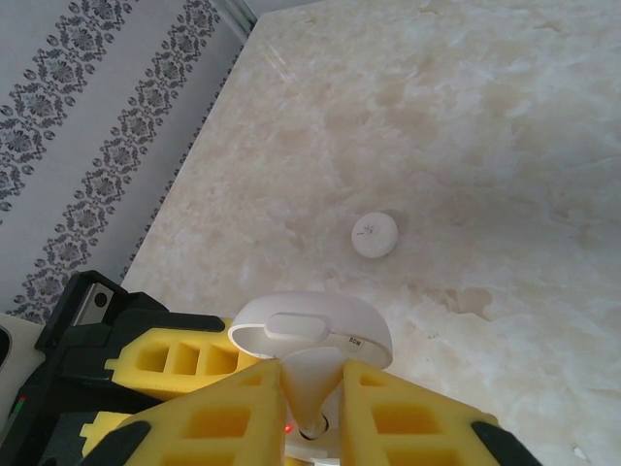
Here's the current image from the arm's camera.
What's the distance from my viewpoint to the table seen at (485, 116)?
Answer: 40.0cm
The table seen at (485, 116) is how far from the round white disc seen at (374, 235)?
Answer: 17.4cm
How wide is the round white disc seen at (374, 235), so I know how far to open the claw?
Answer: 4.8cm
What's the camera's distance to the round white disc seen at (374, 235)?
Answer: 39.2cm
